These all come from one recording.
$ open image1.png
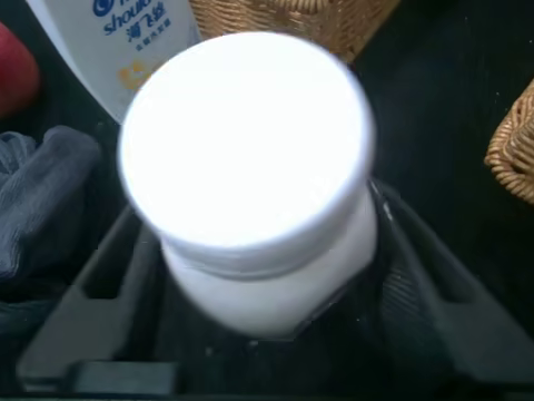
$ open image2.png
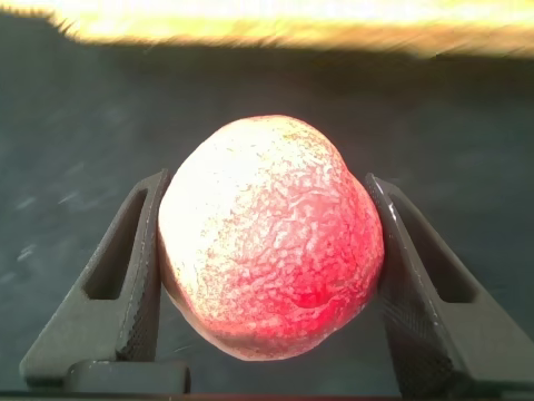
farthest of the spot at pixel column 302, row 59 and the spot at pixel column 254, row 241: the spot at pixel column 302, row 59
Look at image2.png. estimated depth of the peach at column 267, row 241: 8.9 cm
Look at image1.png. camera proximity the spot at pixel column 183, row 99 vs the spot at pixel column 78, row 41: the spot at pixel column 183, row 99
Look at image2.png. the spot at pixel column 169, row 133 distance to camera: 21.7 cm
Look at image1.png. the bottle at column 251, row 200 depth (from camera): 6.7 cm
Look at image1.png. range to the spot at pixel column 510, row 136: 19.0 cm
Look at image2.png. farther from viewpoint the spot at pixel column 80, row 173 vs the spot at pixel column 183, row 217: the spot at pixel column 80, row 173
